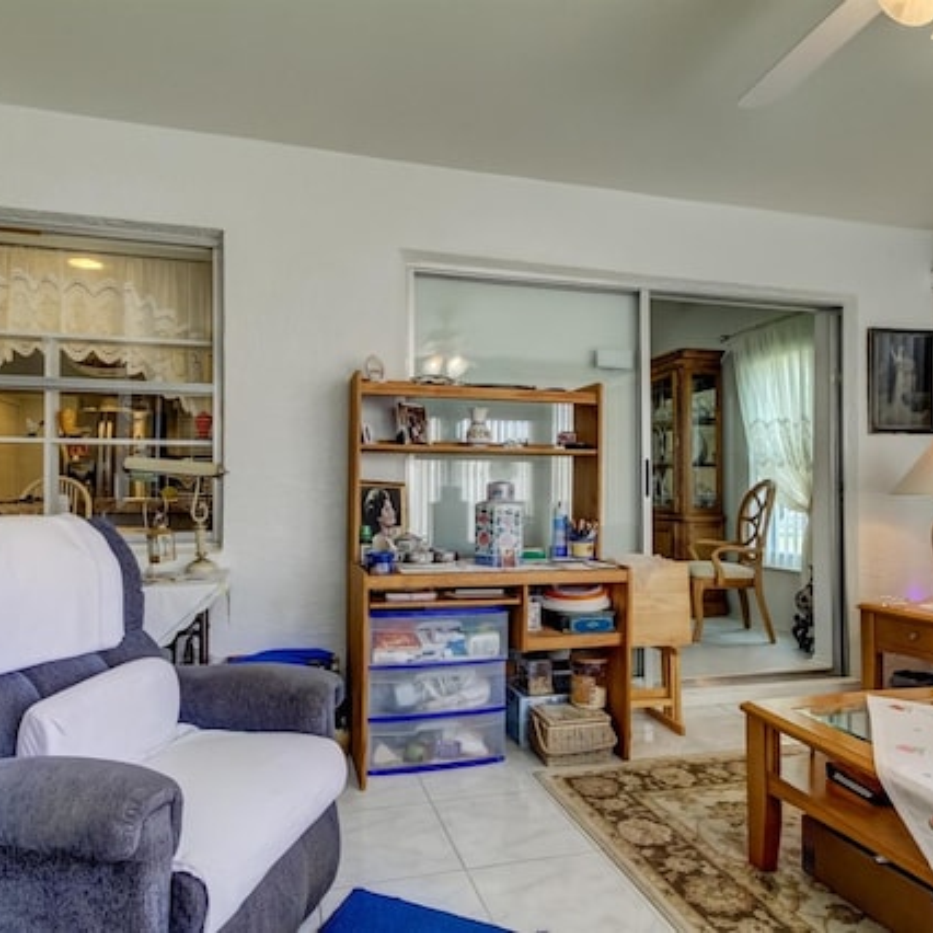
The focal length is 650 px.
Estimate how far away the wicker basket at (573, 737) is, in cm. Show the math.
Edges: (528, 735), (616, 735)
Real size ~ 34.7 cm
Size in pixels = 616 - 528 = 88 px
Depth = focal length * real size / size in pixels = 650 * 34.7 / 88 = 256.3 cm
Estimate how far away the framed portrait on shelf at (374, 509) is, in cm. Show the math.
Edges: (366, 480), (366, 538)
Real size ~ 25.4 cm
Size in pixels = 538 - 480 = 58 px
Depth = focal length * real size / size in pixels = 650 * 25.4 / 58 = 284.7 cm
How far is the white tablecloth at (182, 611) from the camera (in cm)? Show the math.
Edges: (142, 588), (228, 588)
Real size ~ 29.7 cm
Size in pixels = 228 - 142 = 86 px
Depth = focal length * real size / size in pixels = 650 * 29.7 / 86 = 224.5 cm
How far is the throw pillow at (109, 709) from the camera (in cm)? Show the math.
Edges: (17, 755), (180, 693)
Real size ~ 40.3 cm
Size in pixels = sqrt((180 - 17)**2 + (755 - 693)**2) = 174 px
Depth = focal length * real size / size in pixels = 650 * 40.3 / 174 = 150.5 cm
